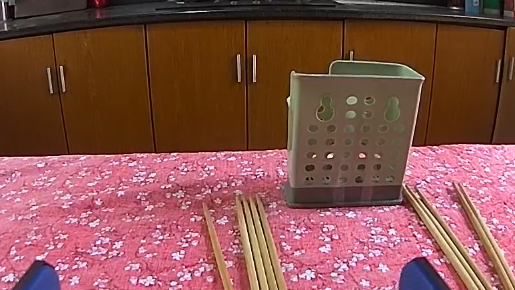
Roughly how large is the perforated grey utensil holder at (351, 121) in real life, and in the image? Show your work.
Physical span ≈ 14.9 cm
Opposite edges: (352, 205), (356, 61)
Span in pixels = √((356 − 352)² + (205 − 61)²) = 144 px
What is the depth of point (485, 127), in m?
1.609
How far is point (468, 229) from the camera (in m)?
0.354
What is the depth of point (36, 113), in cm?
153.3
